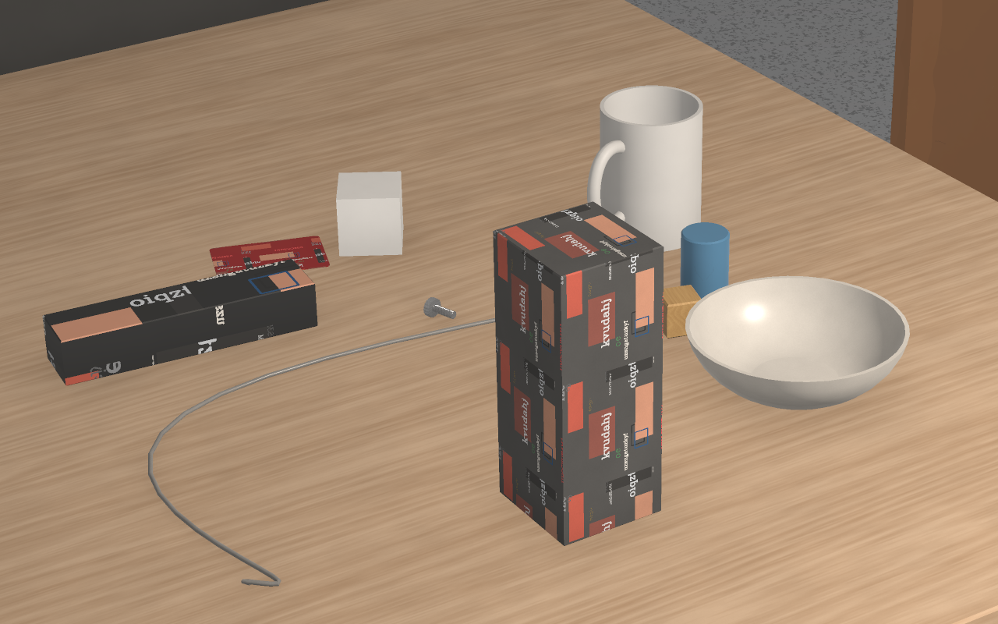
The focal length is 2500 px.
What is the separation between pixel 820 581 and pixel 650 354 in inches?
6.76

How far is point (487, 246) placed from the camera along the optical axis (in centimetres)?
192.9

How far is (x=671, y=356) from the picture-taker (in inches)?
69.60

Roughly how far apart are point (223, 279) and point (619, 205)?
312 mm

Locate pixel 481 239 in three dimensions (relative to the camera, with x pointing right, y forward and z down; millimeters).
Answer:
(-14, 1940, -57)

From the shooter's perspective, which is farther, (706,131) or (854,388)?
(706,131)

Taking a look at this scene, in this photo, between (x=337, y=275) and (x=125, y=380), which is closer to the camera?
(x=125, y=380)

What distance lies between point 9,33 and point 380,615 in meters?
0.939

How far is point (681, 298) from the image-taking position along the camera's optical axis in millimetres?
1787

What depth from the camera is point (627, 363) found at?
152.3cm

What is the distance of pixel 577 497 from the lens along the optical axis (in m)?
1.545

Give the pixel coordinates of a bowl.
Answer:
(797, 340)

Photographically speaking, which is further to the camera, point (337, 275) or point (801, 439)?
point (337, 275)

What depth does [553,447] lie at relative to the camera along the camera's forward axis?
5.027 ft

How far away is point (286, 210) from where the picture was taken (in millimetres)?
1993

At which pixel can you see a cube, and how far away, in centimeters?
[369, 214], 190.3 centimeters

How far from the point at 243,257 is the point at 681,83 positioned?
1.583 ft

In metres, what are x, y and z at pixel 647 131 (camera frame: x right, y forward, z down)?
(0.111, 1.867, -0.135)

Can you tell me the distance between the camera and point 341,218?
1.904 m
